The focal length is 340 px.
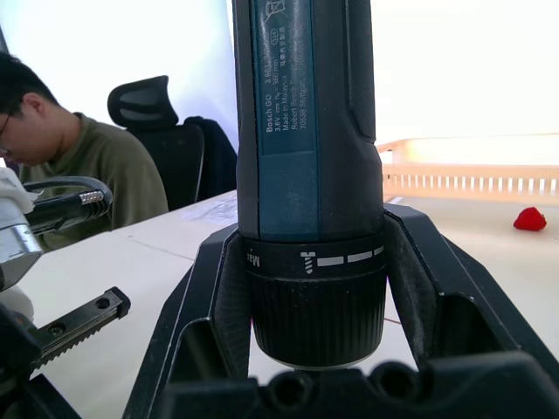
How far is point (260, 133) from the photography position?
0.258ft

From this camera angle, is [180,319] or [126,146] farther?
[126,146]

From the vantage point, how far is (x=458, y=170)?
1.583 feet

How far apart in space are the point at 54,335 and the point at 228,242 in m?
0.090

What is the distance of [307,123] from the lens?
7.5 cm

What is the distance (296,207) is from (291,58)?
33 mm

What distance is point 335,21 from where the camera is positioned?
0.240ft

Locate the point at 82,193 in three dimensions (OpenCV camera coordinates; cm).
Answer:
(-6.4, -0.5, 10.8)

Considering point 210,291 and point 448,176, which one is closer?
point 210,291

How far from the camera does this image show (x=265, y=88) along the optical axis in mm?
76

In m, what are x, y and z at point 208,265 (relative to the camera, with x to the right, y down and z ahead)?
(-0.016, 0.013, 0.073)

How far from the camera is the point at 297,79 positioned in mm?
74

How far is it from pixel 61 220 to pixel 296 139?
7.9 cm

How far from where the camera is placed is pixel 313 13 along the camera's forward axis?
73 millimetres

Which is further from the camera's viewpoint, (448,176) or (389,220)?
(448,176)

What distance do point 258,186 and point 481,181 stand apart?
0.487 meters

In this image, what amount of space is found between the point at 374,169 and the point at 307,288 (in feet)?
0.104

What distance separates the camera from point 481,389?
0.152ft

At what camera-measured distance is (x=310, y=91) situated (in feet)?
0.243

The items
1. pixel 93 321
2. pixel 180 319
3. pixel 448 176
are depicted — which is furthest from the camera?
pixel 448 176

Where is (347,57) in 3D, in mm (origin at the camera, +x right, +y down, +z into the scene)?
(15, -33, 75)

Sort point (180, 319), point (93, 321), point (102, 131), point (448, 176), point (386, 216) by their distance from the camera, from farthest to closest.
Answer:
1. point (102, 131)
2. point (448, 176)
3. point (93, 321)
4. point (386, 216)
5. point (180, 319)
